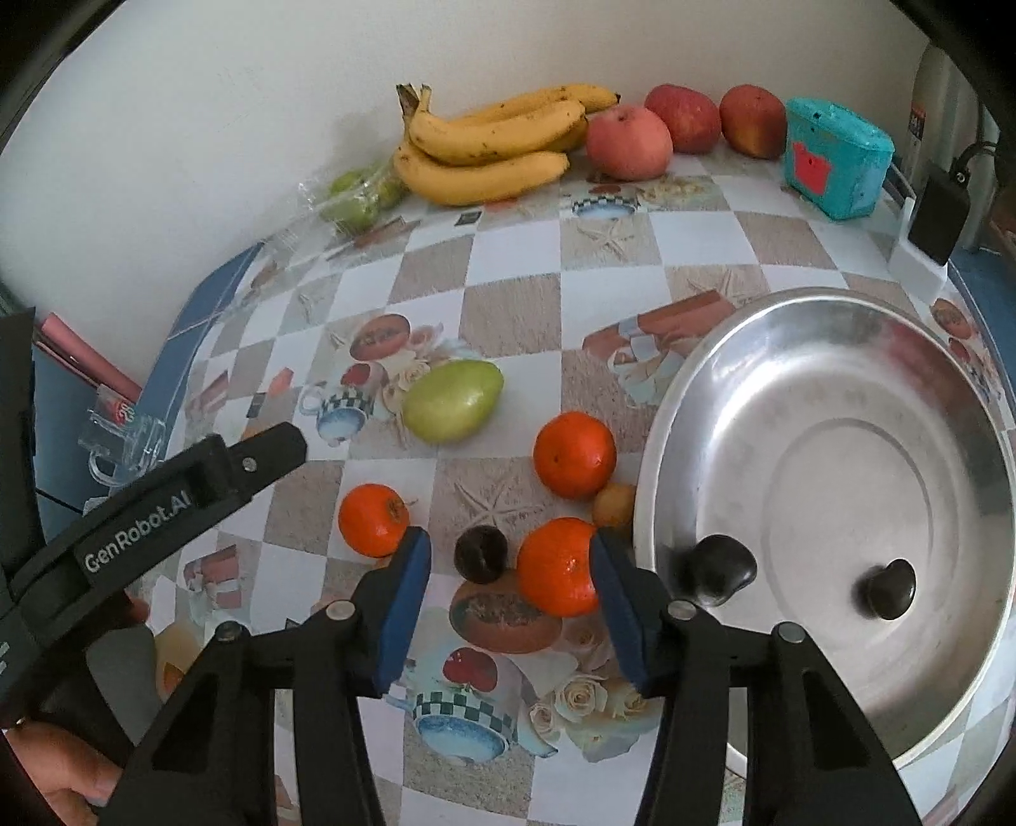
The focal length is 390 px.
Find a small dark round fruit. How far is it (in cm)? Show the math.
Location: (481, 549)
Opposite edges: (454, 554), (507, 554)
Span in the image = 507 - 454 = 53 px
Real span ≈ 2.3 cm
Depth = focal length * real span / span in the image = 390 * 2.3 / 53 = 16.9 cm
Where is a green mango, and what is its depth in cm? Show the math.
Location: (453, 399)
Opposite edges: (412, 432), (497, 368)
Span in the image = sqrt((497 - 412)^2 + (432 - 368)^2) = 106 px
Real span ≈ 5.3 cm
Depth = focal length * real span / span in the image = 390 * 5.3 / 106 = 19.5 cm
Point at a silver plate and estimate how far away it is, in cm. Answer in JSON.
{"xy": [820, 431], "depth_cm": 14.9}
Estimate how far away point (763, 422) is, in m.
0.16
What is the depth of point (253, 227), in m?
0.46
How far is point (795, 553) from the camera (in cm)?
13.3
